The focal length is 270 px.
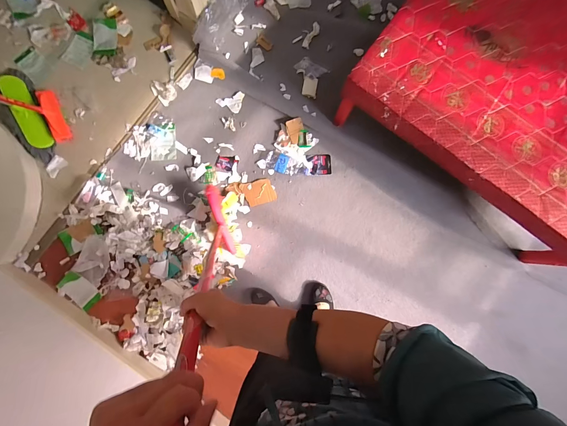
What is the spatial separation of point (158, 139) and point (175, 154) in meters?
0.099

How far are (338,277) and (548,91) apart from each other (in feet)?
3.438

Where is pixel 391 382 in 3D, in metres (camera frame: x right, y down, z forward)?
(0.108, 0.168, 0.265)

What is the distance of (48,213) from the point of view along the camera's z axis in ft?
3.893

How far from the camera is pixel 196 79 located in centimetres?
126.8

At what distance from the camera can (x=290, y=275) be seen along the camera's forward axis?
1218 mm

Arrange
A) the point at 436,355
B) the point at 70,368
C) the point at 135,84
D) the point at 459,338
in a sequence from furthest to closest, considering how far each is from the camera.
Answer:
the point at 135,84
the point at 459,338
the point at 70,368
the point at 436,355

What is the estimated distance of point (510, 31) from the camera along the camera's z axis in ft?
3.235

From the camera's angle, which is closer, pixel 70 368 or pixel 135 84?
pixel 70 368

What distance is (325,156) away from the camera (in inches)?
50.16

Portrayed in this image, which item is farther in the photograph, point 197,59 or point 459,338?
point 197,59

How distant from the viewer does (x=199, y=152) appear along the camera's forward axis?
124.4 cm

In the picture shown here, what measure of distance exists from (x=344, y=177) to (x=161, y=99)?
3.058 feet

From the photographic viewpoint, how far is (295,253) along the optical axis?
122.8 centimetres

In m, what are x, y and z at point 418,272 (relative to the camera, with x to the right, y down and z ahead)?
(0.615, 0.269, 1.217)

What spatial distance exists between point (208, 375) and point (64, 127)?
4.144 feet

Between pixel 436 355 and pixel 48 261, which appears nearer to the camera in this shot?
pixel 436 355

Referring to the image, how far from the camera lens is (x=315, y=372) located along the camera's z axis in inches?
12.32

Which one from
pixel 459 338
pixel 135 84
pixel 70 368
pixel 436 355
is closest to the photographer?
pixel 436 355

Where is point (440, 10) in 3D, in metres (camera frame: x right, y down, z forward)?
(0.581, -0.749, 0.989)

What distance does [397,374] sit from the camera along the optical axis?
0.265 metres

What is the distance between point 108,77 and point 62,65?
0.218 m

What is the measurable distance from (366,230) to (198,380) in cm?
110.2
